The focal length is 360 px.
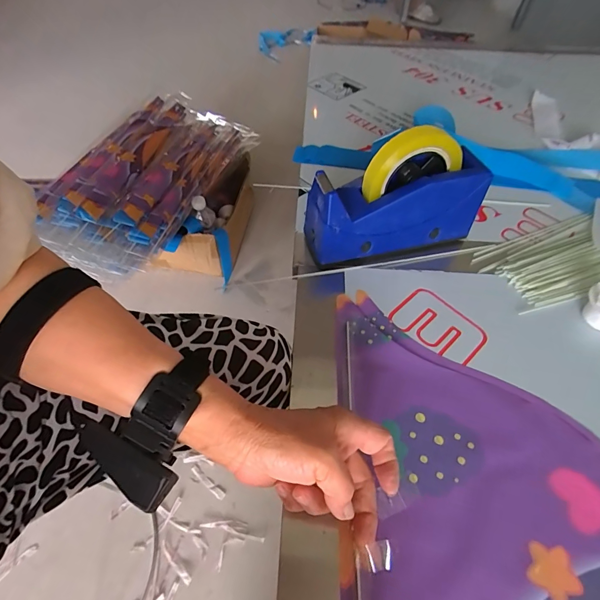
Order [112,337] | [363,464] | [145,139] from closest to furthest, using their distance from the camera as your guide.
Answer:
[112,337] < [363,464] < [145,139]

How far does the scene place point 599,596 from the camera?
0.259 m

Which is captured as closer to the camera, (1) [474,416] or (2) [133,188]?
(1) [474,416]

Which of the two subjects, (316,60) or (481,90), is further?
(316,60)

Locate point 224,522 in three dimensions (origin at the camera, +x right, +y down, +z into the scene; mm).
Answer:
(-139, 412, 669)

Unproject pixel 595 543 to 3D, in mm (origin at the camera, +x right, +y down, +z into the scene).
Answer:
(226, 187, 277)

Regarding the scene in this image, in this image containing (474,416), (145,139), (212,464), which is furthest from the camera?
(145,139)

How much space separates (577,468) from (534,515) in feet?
0.202

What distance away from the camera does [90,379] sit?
23.6 cm

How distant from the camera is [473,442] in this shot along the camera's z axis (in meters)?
0.321

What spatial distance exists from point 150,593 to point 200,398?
1.892 ft

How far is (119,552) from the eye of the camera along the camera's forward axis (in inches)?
24.79

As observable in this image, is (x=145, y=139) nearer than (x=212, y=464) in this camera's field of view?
No

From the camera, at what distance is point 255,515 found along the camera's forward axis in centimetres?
67.5

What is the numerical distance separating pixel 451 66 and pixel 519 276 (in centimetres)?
59.8

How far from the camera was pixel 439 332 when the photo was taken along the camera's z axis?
0.390 m

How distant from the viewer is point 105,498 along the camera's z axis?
688mm

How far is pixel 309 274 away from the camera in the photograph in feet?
1.421

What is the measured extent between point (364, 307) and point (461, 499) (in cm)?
19.8

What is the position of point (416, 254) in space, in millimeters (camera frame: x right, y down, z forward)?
(145, -56, 452)

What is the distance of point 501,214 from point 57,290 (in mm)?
531

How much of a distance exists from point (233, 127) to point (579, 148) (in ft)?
2.829

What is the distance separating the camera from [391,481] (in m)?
0.266
